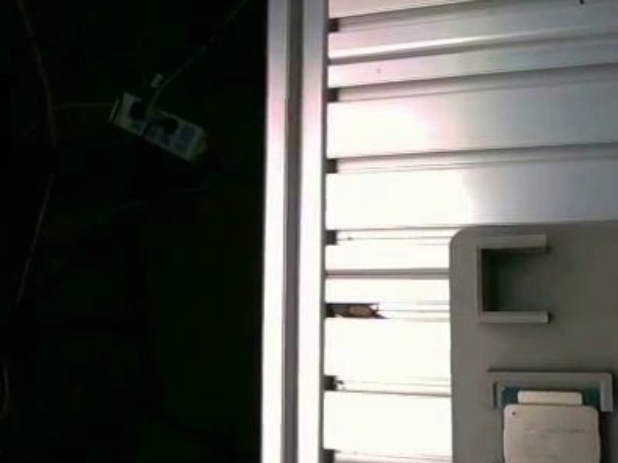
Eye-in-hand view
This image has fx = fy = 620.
1. Could you estimate how far the spot at (323, 215) is from the camera in centimetres?
33.3 centimetres
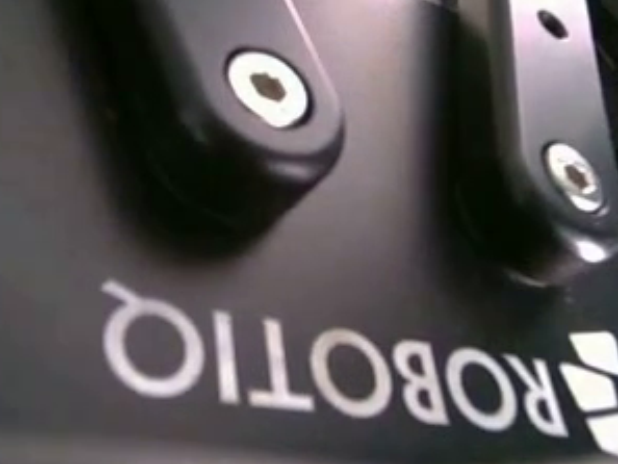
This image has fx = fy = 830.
2. Could you estimate how far the spot at (444, 34) is from the camera in centimetres?
10.7 centimetres
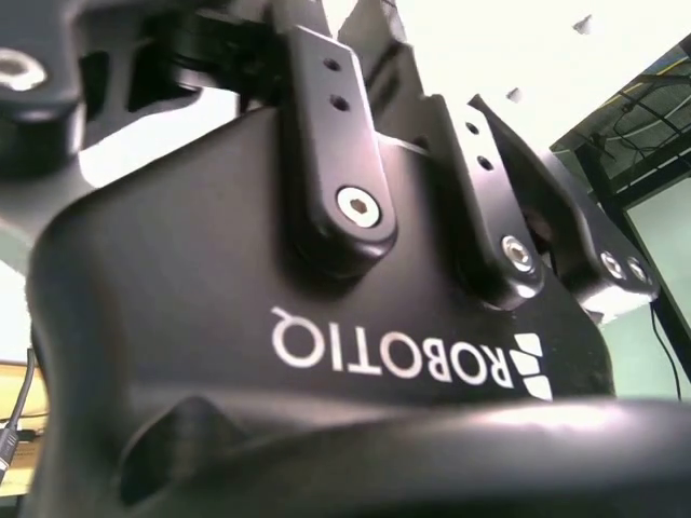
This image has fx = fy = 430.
3. Could you estimate how far the spot at (454, 384) is from the camera in centimetres?
7.0 centimetres
